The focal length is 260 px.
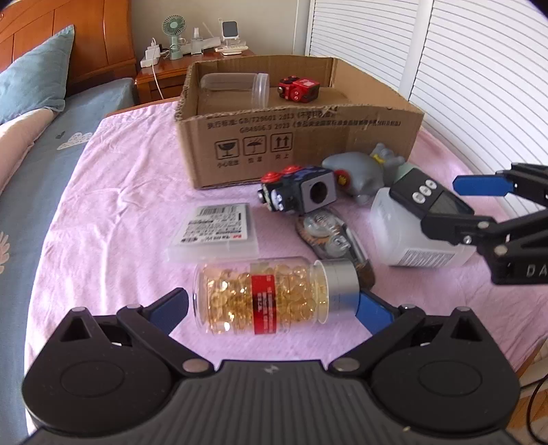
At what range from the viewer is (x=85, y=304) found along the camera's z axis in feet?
0.521

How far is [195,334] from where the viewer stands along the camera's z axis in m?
0.155

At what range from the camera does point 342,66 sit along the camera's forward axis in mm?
361

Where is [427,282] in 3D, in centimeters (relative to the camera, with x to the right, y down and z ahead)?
(13.2, 4.4, 18.1)

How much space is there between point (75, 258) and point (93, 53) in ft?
3.431

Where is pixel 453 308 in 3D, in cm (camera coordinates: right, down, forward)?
(15.2, 6.5, 16.5)

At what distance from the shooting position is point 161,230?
209mm

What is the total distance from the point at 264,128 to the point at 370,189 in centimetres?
10.4

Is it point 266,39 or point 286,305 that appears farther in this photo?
point 266,39

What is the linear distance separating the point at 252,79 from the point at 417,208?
25.6cm

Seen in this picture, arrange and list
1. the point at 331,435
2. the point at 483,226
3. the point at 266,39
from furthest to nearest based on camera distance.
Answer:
the point at 266,39, the point at 483,226, the point at 331,435

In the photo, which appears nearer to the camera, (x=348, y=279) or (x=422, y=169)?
(x=348, y=279)

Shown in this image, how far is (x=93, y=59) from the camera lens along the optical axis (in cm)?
68.0

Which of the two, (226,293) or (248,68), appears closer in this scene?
(226,293)

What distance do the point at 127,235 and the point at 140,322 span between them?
0.500 feet

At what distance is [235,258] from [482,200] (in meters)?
0.326

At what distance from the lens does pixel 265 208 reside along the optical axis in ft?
0.746

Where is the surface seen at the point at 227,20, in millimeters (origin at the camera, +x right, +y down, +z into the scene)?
(-206, -1009, 905)

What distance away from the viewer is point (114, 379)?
4.7cm

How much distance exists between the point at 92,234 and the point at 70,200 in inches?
3.04

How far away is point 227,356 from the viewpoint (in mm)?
147

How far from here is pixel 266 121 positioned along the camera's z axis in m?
0.198

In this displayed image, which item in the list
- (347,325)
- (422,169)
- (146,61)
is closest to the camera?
(347,325)
